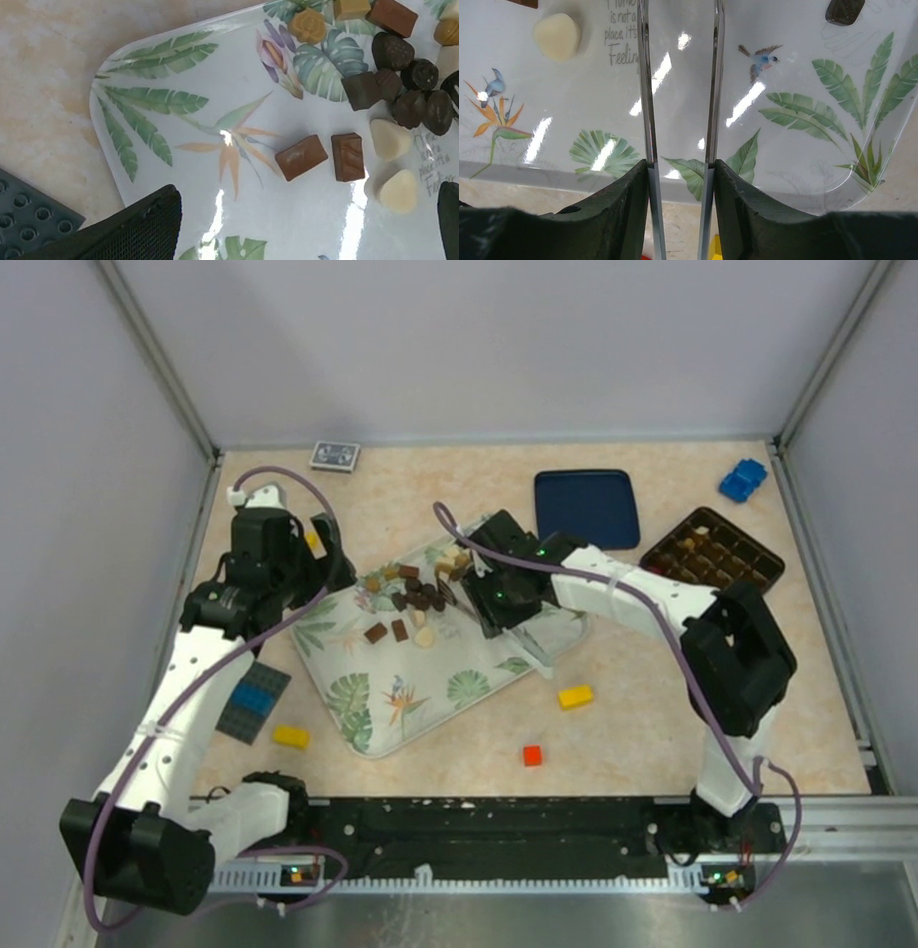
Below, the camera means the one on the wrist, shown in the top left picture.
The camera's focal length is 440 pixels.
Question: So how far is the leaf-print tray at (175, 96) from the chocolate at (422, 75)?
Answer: about 188 mm

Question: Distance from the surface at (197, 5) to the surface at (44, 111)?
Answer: about 127 mm

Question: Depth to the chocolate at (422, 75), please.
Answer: about 327 mm

